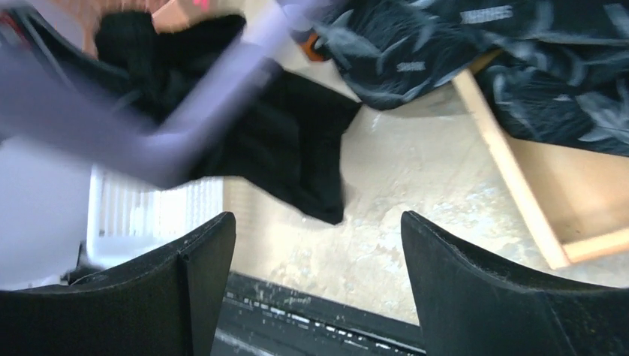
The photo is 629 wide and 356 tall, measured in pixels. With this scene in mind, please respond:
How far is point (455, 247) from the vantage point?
96mm

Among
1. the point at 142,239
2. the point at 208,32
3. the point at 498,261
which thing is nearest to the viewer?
the point at 498,261

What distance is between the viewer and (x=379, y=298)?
0.39 metres

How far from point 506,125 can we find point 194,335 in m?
0.33

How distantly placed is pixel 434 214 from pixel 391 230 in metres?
0.05

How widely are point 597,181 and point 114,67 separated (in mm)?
425

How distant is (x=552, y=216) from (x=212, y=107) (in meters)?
0.32

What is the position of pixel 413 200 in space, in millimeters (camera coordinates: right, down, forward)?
(115, 26, 377)

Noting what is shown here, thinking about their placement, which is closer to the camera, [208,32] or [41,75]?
[41,75]

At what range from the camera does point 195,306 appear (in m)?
0.10

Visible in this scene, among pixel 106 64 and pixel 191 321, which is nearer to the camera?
pixel 191 321

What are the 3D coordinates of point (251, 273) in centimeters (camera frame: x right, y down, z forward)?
(-9.7, 14.5, 49.6)

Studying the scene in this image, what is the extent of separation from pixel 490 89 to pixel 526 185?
0.327 feet

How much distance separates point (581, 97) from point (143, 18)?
38.9 cm

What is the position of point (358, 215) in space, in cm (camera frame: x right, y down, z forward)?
(5.6, 4.8, 41.2)

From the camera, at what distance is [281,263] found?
46.7cm

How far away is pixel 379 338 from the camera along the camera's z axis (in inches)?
14.82

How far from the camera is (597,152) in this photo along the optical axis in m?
0.29

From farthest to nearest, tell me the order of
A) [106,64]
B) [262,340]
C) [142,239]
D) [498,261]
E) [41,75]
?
[142,239]
[262,340]
[106,64]
[41,75]
[498,261]

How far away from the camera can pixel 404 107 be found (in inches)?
15.63

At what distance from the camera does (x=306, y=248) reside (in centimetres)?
44.8

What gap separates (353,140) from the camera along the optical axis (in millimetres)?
430

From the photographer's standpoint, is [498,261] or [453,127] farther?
[453,127]
